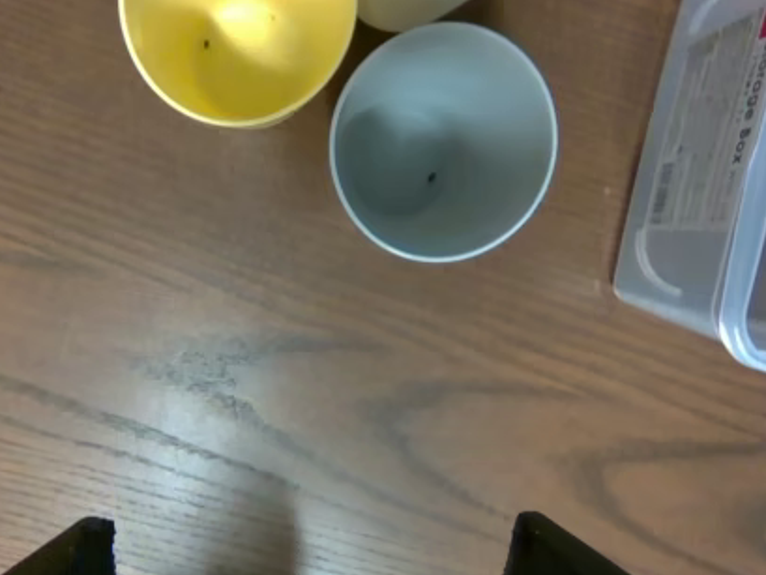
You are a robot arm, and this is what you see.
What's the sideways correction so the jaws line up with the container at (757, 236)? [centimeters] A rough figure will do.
15 cm to the right
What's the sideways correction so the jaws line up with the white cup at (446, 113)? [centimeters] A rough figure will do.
7 cm to the right
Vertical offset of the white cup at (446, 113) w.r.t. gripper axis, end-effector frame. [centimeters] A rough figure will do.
4 cm up
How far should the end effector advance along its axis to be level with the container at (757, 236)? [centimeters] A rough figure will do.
12 cm
